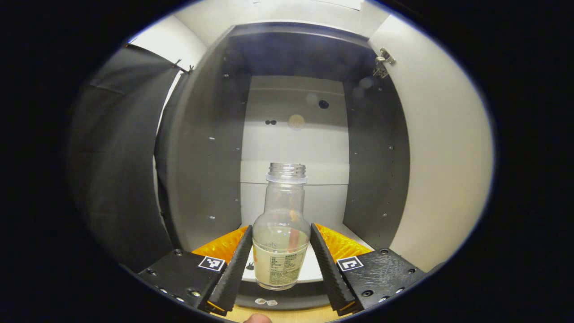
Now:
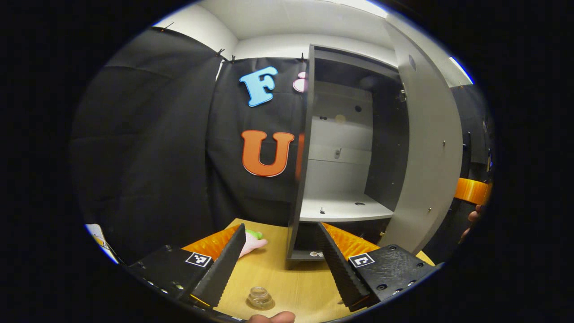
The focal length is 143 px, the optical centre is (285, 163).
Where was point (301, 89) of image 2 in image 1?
hidden
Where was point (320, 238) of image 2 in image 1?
on the gripper
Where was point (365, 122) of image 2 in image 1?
[335, 122]
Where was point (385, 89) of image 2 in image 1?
[358, 71]
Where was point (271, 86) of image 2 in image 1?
hidden
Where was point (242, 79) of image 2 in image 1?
hidden
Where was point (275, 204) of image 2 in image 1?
hidden
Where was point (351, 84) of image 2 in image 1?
[310, 72]
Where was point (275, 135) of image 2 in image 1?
hidden
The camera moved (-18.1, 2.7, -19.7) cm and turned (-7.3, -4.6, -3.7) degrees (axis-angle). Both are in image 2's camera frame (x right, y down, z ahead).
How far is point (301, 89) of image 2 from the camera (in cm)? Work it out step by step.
Match in image 1: hidden, so can't triangulate
Depth ≈ 84.4 cm
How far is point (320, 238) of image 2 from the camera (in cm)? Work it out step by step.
Match in image 1: it moves with the camera, so can't triangulate
Depth ≈ 12.5 cm
